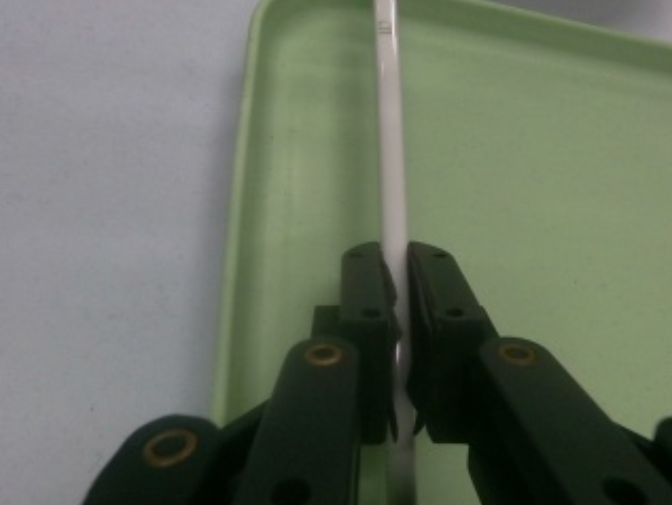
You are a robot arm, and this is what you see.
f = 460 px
Measured from the camera, point (22, 151) is 11.2 centimeters away.
The camera sees the green tray near (588, 211) at a depth of 14.4 centimeters.
The depth at the thin white stick near (388, 134) is 11.5 centimeters.
From the viewpoint of this photo, point (77, 194) is 11.2 centimeters away.
In the real scene, the green tray near (588, 211) and the thin white stick near (388, 134) are separated by 7.5 centimeters, point to point.
